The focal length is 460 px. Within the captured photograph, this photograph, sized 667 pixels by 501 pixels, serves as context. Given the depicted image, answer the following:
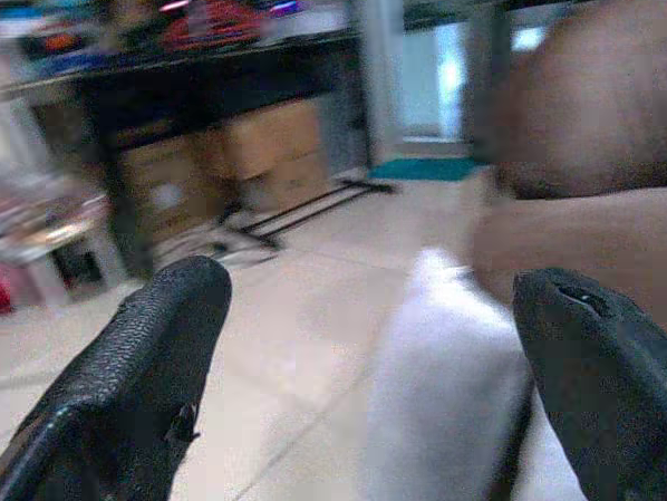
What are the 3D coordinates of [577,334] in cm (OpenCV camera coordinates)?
(4.2, 1.4, 7.7)

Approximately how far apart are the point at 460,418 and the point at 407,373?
8.5cm

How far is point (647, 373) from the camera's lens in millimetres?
62

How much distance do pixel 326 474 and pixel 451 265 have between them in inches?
17.63

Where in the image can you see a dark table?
(197, 74)

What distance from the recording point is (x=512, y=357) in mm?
476

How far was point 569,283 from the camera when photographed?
84 millimetres

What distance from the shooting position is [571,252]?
55.4 cm

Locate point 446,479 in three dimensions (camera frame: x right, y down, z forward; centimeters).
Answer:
(13.6, 27.5, 54.1)

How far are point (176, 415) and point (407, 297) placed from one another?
0.584 meters

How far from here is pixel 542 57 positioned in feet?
2.463

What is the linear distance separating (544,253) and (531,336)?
1.733 ft

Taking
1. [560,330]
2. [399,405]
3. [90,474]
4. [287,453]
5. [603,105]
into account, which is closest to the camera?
[90,474]

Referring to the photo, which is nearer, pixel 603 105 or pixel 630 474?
pixel 630 474

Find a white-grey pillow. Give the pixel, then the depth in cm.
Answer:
(443, 395), 52.5 cm

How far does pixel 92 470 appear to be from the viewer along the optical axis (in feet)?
0.203

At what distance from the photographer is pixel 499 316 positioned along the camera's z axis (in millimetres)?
503

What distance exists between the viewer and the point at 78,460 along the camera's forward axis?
6.1 centimetres

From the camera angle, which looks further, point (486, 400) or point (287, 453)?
point (287, 453)
